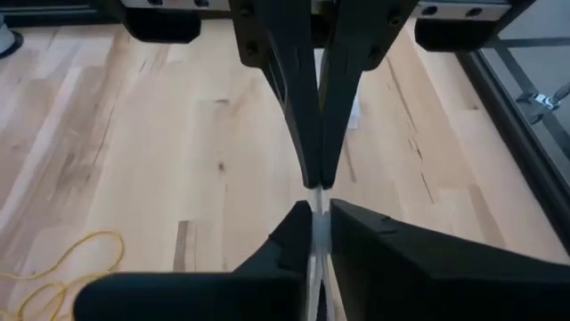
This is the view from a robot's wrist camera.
Report the depth value at pixel (551, 136). Tell me briefly. -> Maybe 120.1 centimeters.
Which sits further from the lens, pixel (103, 251) or pixel (137, 74)? Tell me briefly. -> pixel (137, 74)
Of the two, pixel (21, 299) and pixel (533, 188), which is closest to the camera? Tell me briefly. -> Pixel (21, 299) sits closer.
Tell me the distance from the viewpoint to pixel (529, 68). Tell me briefly. -> Around 142.6 centimeters.
depth from camera for pixel (350, 265)
Tell me briefly. -> Somewhere near 7.9 centimeters.
I'm wondering how far pixel (350, 265) is from pixel (533, 188). Tell me briefly. -> It comes to 31.8 centimeters.
